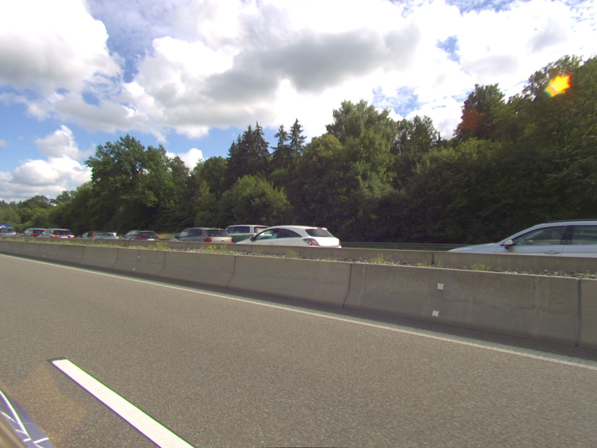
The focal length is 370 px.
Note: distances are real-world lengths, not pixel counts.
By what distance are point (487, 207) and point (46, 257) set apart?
3225cm

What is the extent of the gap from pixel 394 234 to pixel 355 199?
5.52 metres

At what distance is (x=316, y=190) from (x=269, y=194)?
9.78 metres

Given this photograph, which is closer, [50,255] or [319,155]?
[50,255]

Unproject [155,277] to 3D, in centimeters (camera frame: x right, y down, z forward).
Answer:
(-439, 159, 1157)

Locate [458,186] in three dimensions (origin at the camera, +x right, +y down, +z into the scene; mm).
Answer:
(14172, -3219, 32572)

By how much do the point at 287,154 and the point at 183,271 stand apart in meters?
69.1

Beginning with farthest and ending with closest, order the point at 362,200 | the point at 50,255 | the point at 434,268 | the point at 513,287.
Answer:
1. the point at 362,200
2. the point at 50,255
3. the point at 434,268
4. the point at 513,287

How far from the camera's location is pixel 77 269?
14614mm

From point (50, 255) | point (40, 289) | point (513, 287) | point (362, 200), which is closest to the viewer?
point (513, 287)

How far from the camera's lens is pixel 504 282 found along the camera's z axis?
521cm

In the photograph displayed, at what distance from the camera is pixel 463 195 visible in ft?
121

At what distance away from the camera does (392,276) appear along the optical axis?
20.9 ft

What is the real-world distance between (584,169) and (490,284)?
96.8 feet

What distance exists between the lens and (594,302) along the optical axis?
4.50 meters

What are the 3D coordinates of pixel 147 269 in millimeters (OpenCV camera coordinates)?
(-4846, 1429, 12132)

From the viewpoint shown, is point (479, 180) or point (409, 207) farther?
point (409, 207)

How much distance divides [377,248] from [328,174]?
118 feet

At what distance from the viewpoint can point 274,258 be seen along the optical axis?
8371mm

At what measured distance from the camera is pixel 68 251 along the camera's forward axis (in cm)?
1773

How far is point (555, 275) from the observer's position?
17.6 feet

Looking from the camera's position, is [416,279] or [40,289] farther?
[40,289]

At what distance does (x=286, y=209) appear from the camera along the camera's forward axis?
50.8m
